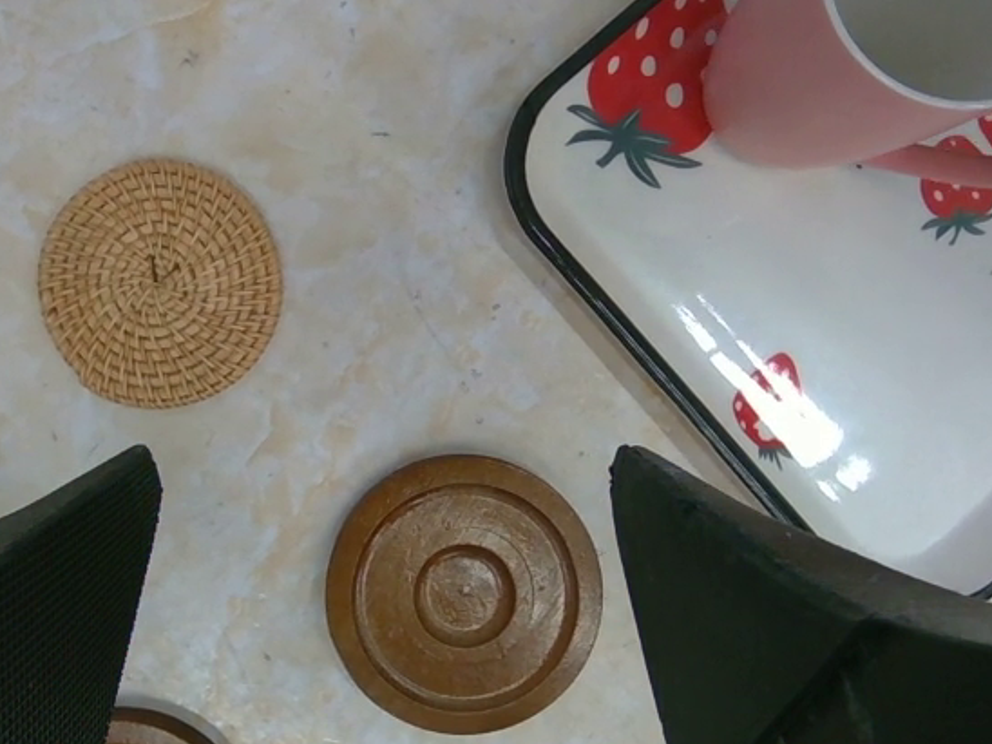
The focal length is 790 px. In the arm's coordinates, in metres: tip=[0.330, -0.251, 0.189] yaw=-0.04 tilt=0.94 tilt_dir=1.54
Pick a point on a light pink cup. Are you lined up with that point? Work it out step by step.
Light pink cup: pixel (900, 31)
Going straight down, the gripper lands at: (389, 443)
Offset right in the image ≈ 0.181 m
Offset up in the image ≈ 0.148 m
Image right, in the arm's axes = (cos(yaw), sin(yaw)) = (cos(-0.04), sin(-0.04)) = (0.999, -0.040)
Image up, in the arm's axes = (-sin(yaw), cos(yaw)) = (0.040, 0.999)
Move = offset right * image right + offset up * image up = 0.181 * (0.999, -0.040) + 0.148 * (0.040, 0.999) = (0.187, 0.141) m
Target = tip + move = (0.330, -0.251) + (0.187, 0.141) = (0.517, -0.110) m
Distance to move = sqrt(0.187^2 + 0.141^2) = 0.234 m
Lined up (within 0.02 m)? 0.234 >= 0.02, so no
